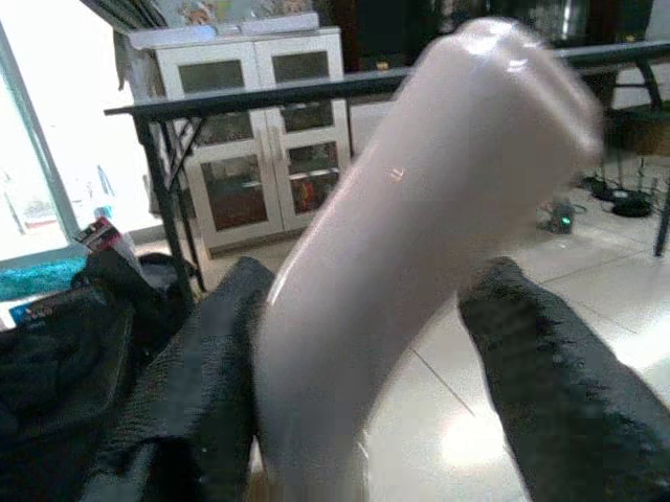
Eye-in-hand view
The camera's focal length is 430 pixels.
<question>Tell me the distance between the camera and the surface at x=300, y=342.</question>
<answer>6.6cm.</answer>
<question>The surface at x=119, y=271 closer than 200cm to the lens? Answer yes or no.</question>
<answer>Yes.</answer>
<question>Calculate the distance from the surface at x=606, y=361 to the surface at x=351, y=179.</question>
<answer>4.7cm.</answer>
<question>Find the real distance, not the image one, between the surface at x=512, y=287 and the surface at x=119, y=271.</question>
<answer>116.0cm.</answer>
